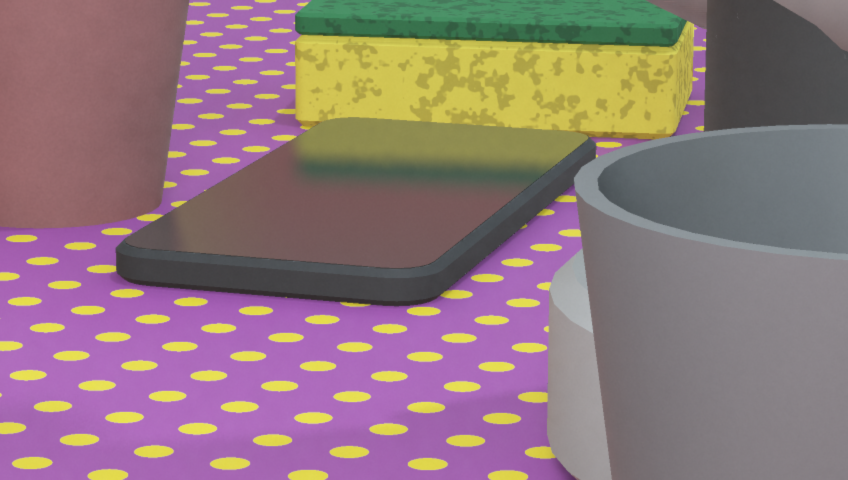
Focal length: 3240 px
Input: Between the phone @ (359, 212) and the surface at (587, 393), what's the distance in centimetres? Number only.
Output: 18.9
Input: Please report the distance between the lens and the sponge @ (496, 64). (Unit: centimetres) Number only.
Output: 84.9
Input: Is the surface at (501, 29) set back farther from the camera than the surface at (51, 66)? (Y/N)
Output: Y
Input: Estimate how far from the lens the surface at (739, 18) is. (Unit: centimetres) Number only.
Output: 54.2
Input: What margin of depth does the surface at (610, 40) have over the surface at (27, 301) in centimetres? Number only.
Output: 15.8
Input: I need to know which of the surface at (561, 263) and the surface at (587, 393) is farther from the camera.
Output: surface at (561, 263)
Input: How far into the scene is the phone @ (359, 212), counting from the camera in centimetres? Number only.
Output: 72.9
